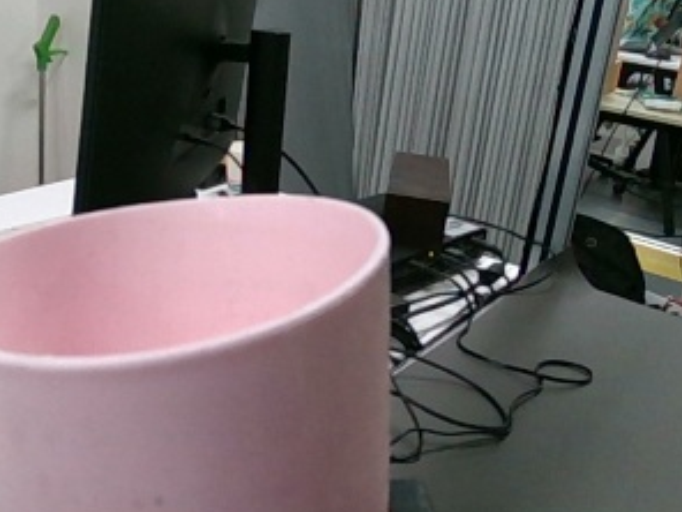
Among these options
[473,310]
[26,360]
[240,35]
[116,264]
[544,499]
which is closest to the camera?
[26,360]

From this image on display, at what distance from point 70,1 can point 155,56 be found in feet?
6.155

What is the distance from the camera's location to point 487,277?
118.7cm

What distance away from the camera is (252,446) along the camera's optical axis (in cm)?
9.9

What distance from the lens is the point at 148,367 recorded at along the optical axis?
9.2cm

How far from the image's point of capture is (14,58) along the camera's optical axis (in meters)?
2.505

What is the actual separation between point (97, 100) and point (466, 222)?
2.344ft

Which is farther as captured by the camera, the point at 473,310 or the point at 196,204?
the point at 473,310

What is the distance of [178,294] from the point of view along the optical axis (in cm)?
14.7

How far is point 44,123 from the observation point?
8.570 ft

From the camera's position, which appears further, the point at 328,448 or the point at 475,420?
the point at 475,420

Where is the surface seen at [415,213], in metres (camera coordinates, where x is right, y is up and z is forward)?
(0.092, 0.055, 1.152)

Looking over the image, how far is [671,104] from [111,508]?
2.747 metres

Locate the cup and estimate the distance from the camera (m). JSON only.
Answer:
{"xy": [183, 464], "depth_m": 0.097}

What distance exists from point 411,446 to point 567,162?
0.547 meters

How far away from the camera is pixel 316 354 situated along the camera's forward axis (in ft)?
0.334

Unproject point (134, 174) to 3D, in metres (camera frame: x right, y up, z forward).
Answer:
(-0.184, 0.073, 0.780)

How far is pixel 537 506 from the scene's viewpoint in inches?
29.92
